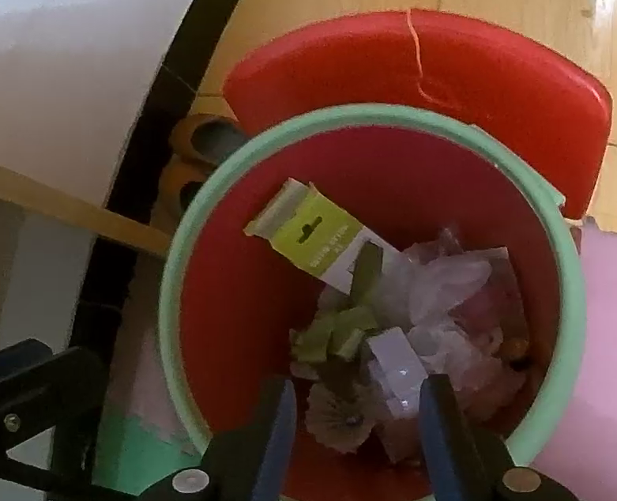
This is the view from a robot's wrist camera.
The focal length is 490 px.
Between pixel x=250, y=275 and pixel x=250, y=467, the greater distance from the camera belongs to pixel x=250, y=275.
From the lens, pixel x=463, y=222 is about 35.5cm away.
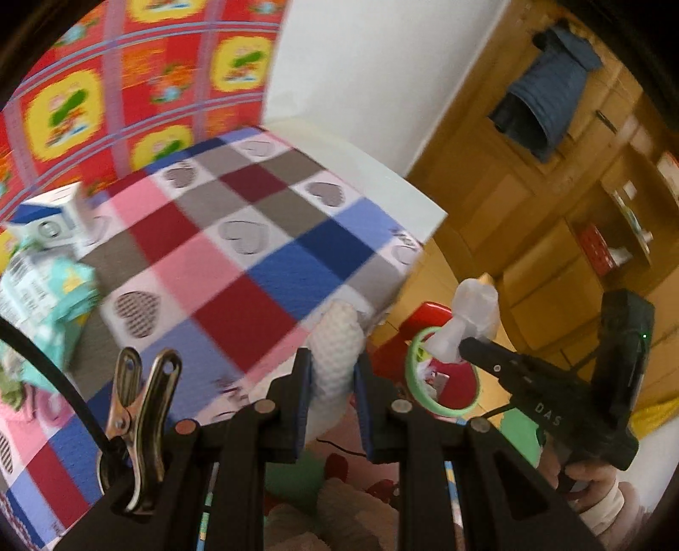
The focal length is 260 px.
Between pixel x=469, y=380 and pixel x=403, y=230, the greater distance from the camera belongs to pixel x=469, y=380.
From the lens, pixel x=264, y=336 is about 23.5cm away.
